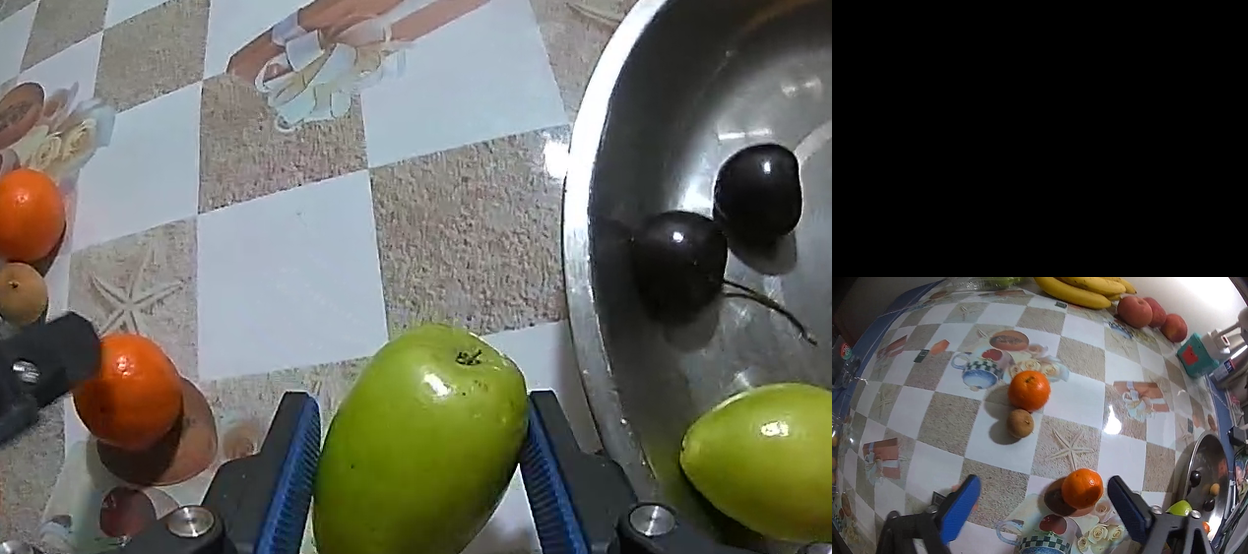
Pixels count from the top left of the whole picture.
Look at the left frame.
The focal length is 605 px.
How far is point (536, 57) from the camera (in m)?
0.195
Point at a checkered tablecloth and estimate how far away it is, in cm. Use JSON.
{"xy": [288, 257], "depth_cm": 19.4}
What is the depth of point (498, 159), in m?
0.186
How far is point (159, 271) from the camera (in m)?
0.207
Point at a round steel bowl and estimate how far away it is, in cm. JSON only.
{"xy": [587, 130], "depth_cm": 14.7}
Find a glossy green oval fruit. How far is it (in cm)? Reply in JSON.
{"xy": [419, 468], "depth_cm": 9.9}
